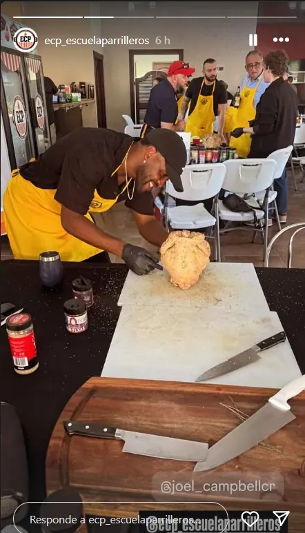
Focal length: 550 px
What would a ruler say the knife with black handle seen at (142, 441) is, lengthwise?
The actual length of the knife with black handle seen at (142, 441) is close to 0.3m.
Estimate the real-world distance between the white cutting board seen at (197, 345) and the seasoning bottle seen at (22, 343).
The white cutting board seen at (197, 345) and the seasoning bottle seen at (22, 343) are 0.5m apart.
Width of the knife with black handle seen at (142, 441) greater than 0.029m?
yep
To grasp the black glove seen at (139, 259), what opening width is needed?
A grasp on the black glove seen at (139, 259) requires a jaw opening of about 0.1m.
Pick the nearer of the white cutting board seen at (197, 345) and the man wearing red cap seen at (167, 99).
Looking at the white cutting board seen at (197, 345) and the man wearing red cap seen at (167, 99), what sits nearer the lens is the white cutting board.
